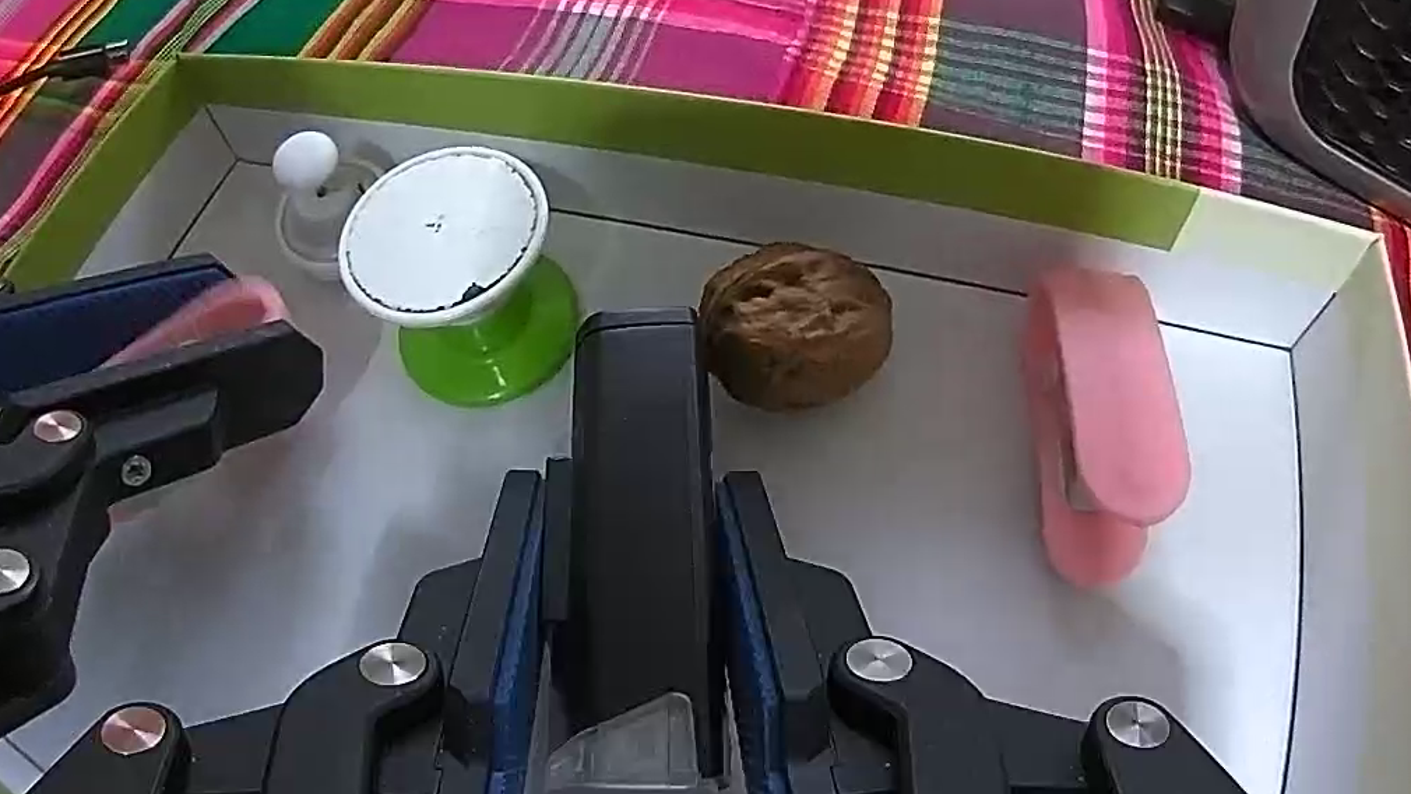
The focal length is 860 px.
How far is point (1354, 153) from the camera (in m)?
0.128
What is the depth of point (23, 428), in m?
0.093
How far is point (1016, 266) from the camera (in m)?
0.136
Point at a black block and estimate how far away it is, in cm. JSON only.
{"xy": [634, 463], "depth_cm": 10.6}
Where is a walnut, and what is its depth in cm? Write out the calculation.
Location: (792, 323)
Edges: (795, 243), (795, 413)
Size in pixels = 413 - 243 = 170 px
Actual size: about 2.5 cm
Depth = focal length * actual size / size in pixels = 860 * 2.5 / 170 = 12.6 cm
